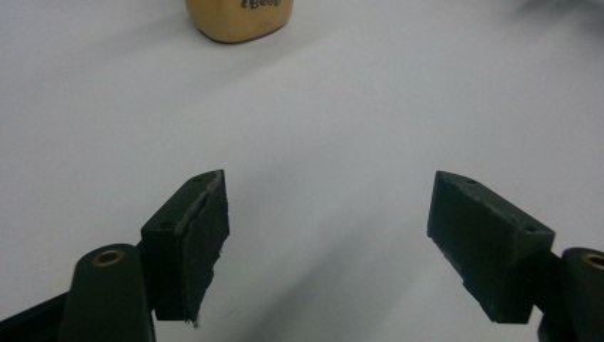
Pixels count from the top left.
(1) Give the depth of point <353, 47> relative to the camera. Round it. Reply in plain English.
Solution: Maybe 26 cm.
(2) Point <131, 240> vs point <362, 74>, which is nearer the lens? Reply in plain English.
Solution: It looks like point <131, 240> is nearer.
(3) How far is point <420, 168> from me, looking through this camera? Round it. Reply in plain English.
Solution: Looks like 20 cm.
(4) What depth does the camera see point <238, 183> at? Round it. Reply in plain English.
Solution: Depth: 18 cm.
(5) Tell me the distance from the camera to point <544, 307>. Round it. Reply in plain English.
Solution: It's about 7 cm away.
(6) Find the distance between point <322, 305> and the camera. Round it. Reply in plain English.
Solution: I'd estimate 15 cm.
